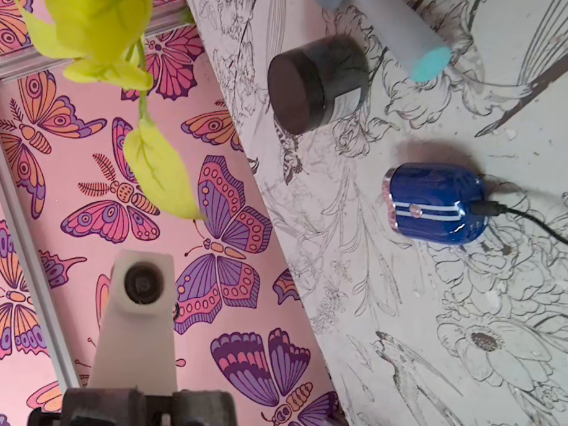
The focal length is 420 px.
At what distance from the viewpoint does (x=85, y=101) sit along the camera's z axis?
694 millimetres

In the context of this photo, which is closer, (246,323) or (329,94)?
(329,94)

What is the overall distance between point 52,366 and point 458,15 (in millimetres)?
677

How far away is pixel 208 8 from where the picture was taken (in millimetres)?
634

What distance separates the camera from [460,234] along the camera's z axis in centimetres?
33.6

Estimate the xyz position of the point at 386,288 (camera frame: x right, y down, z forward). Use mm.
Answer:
(98, 74, 481)

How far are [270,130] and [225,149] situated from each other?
213 millimetres

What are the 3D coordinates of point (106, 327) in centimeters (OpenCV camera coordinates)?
(-9.2, 5.6, 20.1)

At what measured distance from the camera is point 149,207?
71.3cm

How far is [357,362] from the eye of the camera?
0.595m

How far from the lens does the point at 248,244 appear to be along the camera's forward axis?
77.0 cm

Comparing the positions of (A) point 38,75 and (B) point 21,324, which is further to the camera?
(A) point 38,75

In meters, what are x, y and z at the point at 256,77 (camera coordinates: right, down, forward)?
(-0.043, -0.168, 0.575)

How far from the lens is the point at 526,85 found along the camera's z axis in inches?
11.49

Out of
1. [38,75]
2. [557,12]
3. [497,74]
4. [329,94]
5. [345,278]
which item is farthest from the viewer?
[38,75]

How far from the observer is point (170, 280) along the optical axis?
0.223 m

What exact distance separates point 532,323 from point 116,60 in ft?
1.073

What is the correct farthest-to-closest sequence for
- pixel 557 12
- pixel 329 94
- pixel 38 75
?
pixel 38 75 → pixel 329 94 → pixel 557 12

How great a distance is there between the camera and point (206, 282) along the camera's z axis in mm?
733

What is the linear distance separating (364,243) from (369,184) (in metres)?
0.069

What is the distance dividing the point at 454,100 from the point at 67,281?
59.6 cm

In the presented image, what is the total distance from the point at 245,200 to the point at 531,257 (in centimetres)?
50.8
